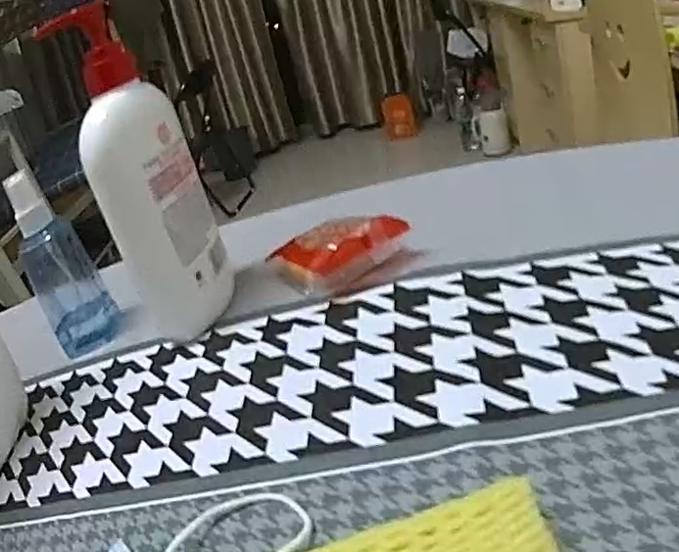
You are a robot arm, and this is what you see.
The surface at (583, 175) is at a depth of 0.4 m.
Looking through the camera, the surface at (677, 402) is about 0.2 m away.
The depth of the surface at (243, 199) is 3.1 m.
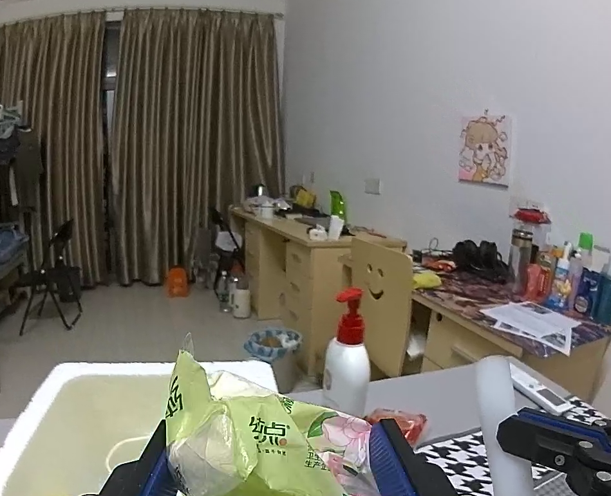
The surface at (295, 314) is at a depth of 2.2 m.
Looking through the camera, the surface at (539, 107) is about 1.3 m away.
The depth of the surface at (109, 349) is 2.2 m.
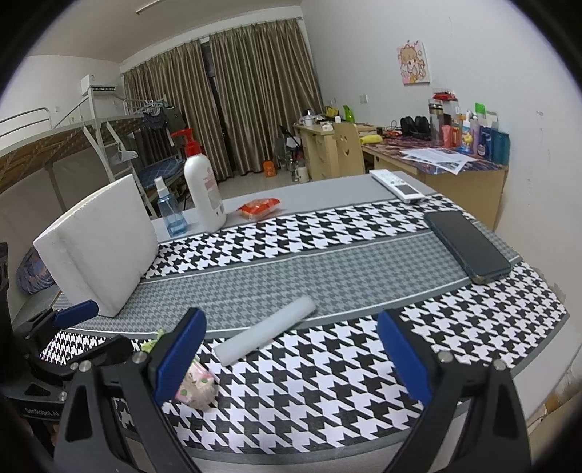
The surface at (340, 67) is at a depth of 1.9 m.
Looking through the camera, the surface at (181, 152) is about 3.2 m away.
The depth of the surface at (303, 146) is 2.8 m.
